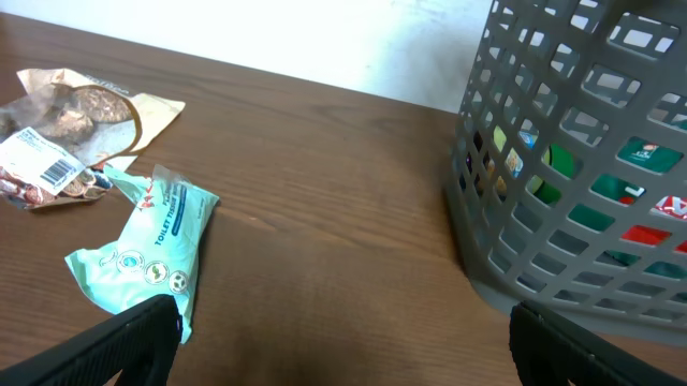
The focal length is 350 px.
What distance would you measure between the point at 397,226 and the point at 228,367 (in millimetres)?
195

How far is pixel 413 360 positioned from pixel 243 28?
0.521 meters

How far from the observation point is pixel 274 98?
1.654 feet

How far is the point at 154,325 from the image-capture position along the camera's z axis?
8.4cm

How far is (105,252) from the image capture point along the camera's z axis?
0.662ft

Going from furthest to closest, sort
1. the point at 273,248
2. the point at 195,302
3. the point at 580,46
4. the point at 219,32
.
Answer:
the point at 219,32
the point at 273,248
the point at 195,302
the point at 580,46

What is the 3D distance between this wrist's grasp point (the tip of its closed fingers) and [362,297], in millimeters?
183

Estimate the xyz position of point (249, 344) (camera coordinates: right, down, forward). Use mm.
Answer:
(-62, 98, 225)

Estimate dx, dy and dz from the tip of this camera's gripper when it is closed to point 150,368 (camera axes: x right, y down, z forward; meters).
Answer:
(-0.046, 0.009, -0.011)

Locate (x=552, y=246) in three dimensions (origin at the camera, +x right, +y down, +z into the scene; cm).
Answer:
(13.0, 3.3, 21.9)

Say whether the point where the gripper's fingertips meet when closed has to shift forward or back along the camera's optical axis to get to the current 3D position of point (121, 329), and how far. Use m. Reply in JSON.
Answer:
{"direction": "back", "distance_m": 0.022}

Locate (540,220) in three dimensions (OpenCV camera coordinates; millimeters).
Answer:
(123, 17, 219)

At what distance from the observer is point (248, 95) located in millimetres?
494

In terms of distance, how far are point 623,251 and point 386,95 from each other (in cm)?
44.6

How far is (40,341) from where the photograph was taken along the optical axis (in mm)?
201

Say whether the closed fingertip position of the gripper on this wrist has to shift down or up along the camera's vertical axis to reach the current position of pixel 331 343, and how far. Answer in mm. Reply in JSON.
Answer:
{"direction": "down", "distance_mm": 69}

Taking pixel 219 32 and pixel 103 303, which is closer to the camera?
pixel 103 303

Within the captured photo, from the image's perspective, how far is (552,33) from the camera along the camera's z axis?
0.662ft

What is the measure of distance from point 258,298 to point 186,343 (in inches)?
2.12

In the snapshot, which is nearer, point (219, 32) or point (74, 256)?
point (74, 256)

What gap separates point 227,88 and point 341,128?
17.7 cm

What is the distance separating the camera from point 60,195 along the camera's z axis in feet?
0.905

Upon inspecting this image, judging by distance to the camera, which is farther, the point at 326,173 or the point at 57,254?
the point at 326,173

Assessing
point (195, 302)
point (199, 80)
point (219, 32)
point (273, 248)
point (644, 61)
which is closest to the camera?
point (644, 61)

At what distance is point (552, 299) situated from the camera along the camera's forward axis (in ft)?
0.820

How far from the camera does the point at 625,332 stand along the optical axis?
0.287 meters

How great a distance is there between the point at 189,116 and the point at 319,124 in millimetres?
161
